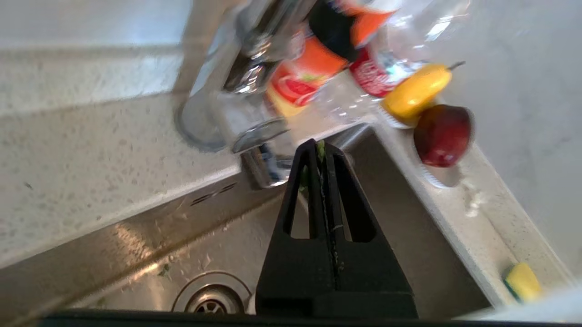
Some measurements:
- Who's closer to the camera, the faucet at (227, 91) or the point at (323, 26)?
Options: the faucet at (227, 91) | the point at (323, 26)
- the faucet at (227, 91)
- Give me the range from the camera to the point at (145, 75).
Options: 12 cm | 23 cm
- 23 cm
- How distant is the faucet at (227, 91) from the point at (374, 109)?
Options: 55 cm | 27 cm | 111 cm
- 27 cm
